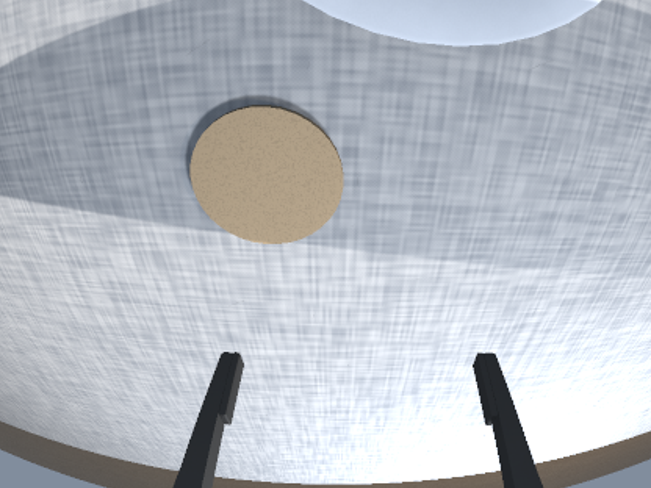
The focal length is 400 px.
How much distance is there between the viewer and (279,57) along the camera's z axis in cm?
18.5

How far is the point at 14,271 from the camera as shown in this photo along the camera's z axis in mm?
294

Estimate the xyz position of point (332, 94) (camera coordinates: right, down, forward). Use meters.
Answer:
(0.003, -0.078, 0.197)

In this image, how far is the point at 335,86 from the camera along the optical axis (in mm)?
194

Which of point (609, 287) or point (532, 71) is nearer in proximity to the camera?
point (532, 71)

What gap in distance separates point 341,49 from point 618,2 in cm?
16.4

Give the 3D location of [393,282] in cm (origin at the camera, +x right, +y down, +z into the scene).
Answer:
(4.8, 2.8, 27.9)

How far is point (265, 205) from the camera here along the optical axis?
9.33 inches

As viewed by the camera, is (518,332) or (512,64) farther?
(518,332)

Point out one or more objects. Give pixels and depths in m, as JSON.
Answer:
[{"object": "coaster", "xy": [266, 174], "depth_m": 0.224}]

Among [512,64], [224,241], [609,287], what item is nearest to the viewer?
[512,64]

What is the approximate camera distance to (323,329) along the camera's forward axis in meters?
0.313

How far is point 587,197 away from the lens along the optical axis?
0.752ft

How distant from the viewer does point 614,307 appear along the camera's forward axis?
0.987 ft

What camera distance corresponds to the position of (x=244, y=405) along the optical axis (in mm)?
401

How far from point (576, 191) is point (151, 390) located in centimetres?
44.9

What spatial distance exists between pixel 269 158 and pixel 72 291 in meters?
0.231

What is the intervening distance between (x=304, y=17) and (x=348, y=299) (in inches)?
7.67
